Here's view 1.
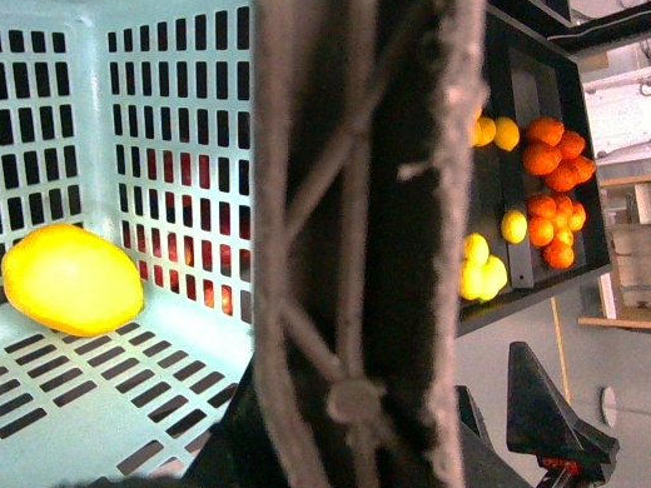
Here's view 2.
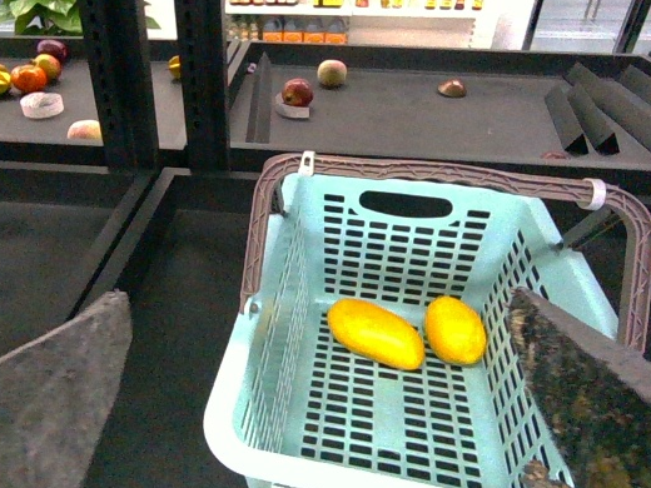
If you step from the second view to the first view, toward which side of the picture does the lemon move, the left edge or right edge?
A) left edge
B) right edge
A
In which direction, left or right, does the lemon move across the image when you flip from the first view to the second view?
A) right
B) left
A
